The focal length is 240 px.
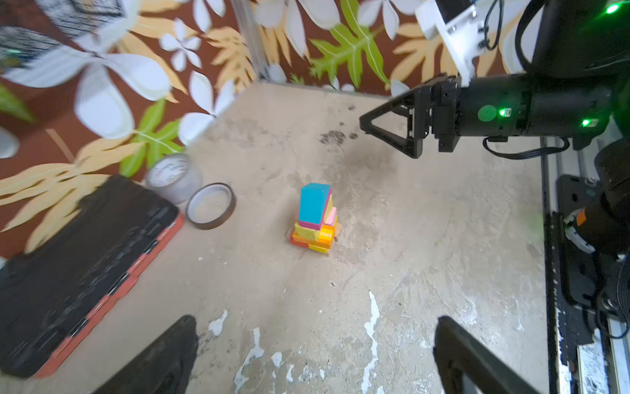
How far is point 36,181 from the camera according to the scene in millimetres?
404

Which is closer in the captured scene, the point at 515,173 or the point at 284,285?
the point at 284,285

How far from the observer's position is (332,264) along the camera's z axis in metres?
0.366

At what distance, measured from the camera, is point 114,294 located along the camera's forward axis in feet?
1.212

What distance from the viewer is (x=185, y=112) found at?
0.602 metres

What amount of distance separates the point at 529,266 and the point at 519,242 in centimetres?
3.4

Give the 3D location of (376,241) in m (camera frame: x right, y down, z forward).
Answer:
(0.096, 0.064, 0.376)

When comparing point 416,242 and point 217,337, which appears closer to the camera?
point 217,337

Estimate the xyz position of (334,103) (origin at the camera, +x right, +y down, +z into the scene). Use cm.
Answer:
(5.0, -21.8, 60.1)

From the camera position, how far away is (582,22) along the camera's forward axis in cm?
15.7

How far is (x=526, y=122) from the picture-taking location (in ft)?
0.723

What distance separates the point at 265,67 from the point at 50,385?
0.792 metres

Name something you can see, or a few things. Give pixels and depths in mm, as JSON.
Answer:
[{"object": "teal block", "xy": [313, 202], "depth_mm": 324}]

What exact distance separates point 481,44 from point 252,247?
0.382 metres

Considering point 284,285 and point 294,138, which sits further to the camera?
point 294,138

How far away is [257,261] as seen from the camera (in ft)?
1.269

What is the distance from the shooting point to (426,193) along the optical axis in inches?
16.14

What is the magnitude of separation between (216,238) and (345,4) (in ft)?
1.784
